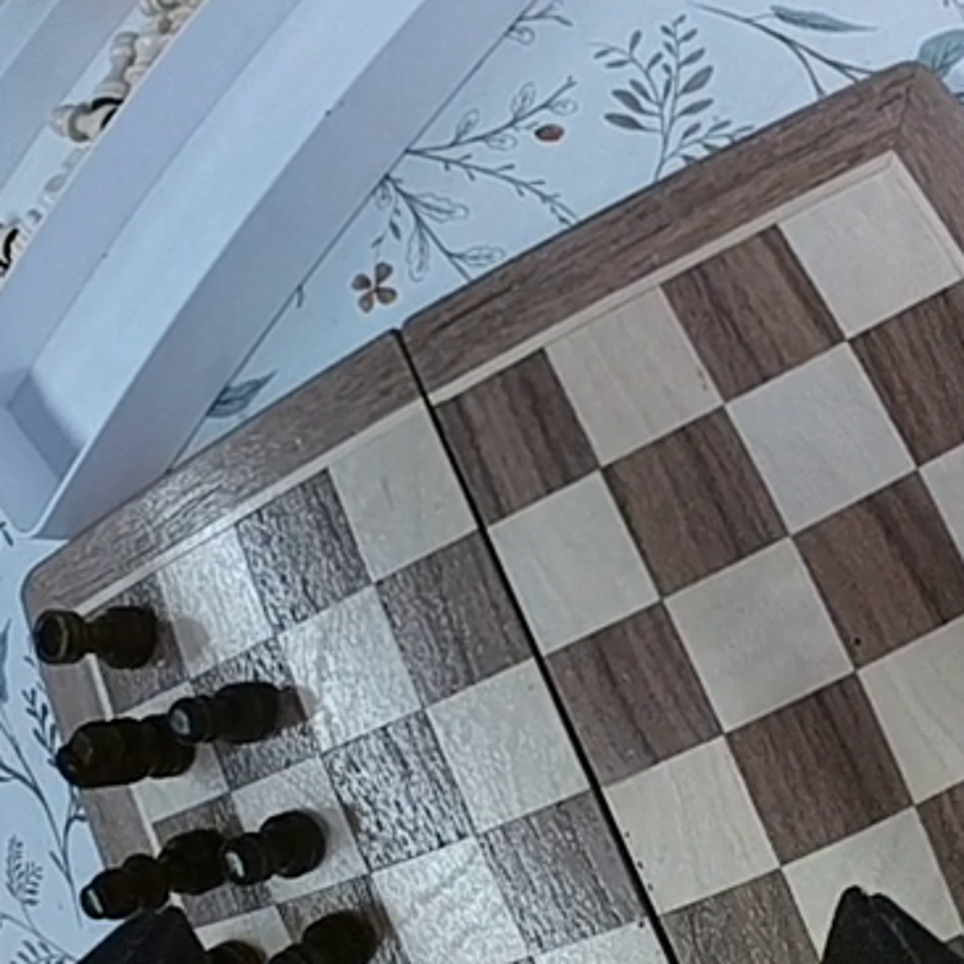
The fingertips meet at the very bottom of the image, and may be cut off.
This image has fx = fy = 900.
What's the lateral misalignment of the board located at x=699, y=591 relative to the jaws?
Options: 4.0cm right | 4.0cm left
4.0cm right
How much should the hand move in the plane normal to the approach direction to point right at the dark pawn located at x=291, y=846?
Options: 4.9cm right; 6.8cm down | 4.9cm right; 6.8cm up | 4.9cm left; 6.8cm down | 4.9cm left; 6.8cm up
4.9cm left; 6.8cm down
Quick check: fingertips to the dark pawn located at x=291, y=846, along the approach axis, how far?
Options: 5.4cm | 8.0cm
8.0cm
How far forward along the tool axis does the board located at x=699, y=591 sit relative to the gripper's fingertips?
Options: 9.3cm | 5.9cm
9.3cm
